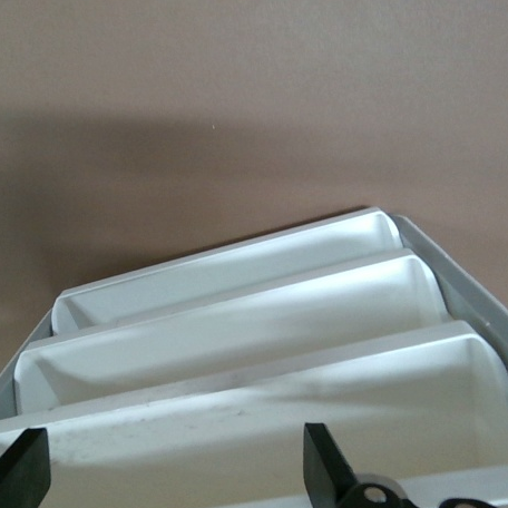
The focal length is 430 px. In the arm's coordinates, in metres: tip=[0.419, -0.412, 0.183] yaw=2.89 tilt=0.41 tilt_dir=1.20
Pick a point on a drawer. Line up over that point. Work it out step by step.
Drawer: pixel (236, 404)
Going straight down, the gripper lands at: (204, 237)
Error right in the image: about 0.023 m
Error up in the image: about -0.018 m
Image right, in the arm's axes = (cos(yaw), sin(yaw)) = (cos(2.89), sin(2.89)) = (-0.969, 0.249)
Image up, in the arm's axes = (-sin(yaw), cos(yaw)) = (-0.249, -0.969)
Move = error right * image right + error up * image up = 0.023 * (-0.969, 0.249) + (-0.018) * (-0.249, -0.969) = (-0.018, 0.023) m
Goal = tip + move = (0.419, -0.412) + (-0.018, 0.023) = (0.401, -0.389) m
Distance to move = sqrt((-0.018)^2 + 0.023^2) = 0.029 m
Lined up before moving (within 0.02 m)? 0.029 >= 0.02, so no
